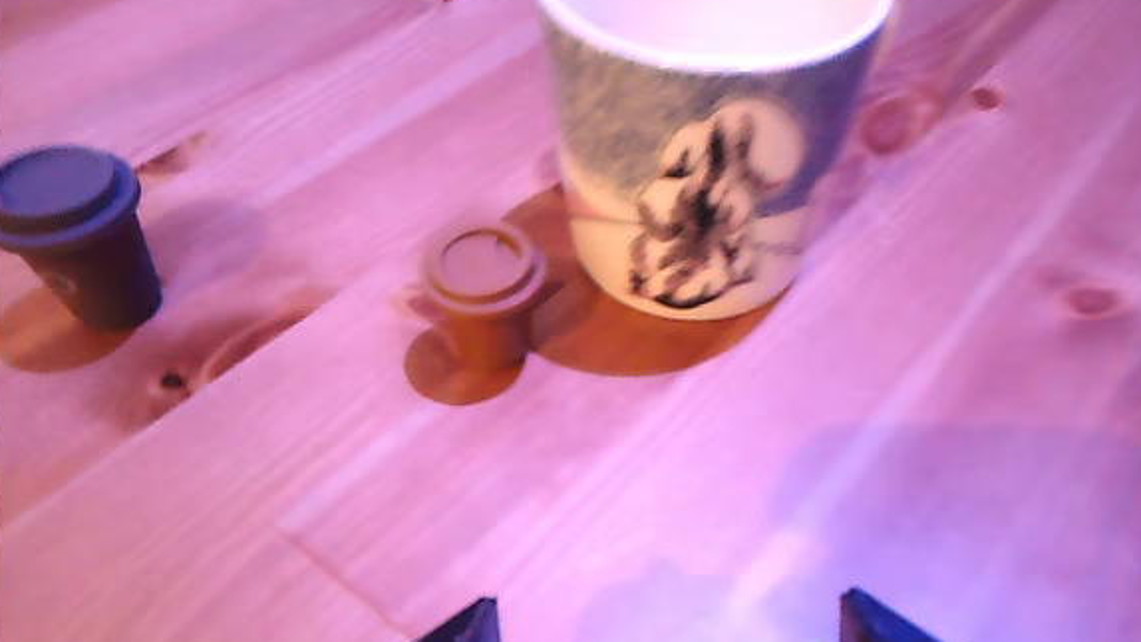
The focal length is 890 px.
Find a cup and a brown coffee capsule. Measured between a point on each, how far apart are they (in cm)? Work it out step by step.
Cup: at (670, 167), depth ≈ 20.7 cm
Brown coffee capsule: at (486, 271), depth ≈ 22.2 cm
Offset in the image plane ≈ 5.0 cm
Depth offset = 22.2 - 20.7 = 1.5 cm
Straight-line distance = sqrt(offset in the image plane^2 + depth offset^2) = sqrt(5.0^2 + 1.5^2) = 5.2 cm
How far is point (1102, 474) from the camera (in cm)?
22.3
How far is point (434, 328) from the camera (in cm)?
24.7
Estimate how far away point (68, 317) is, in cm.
24.5
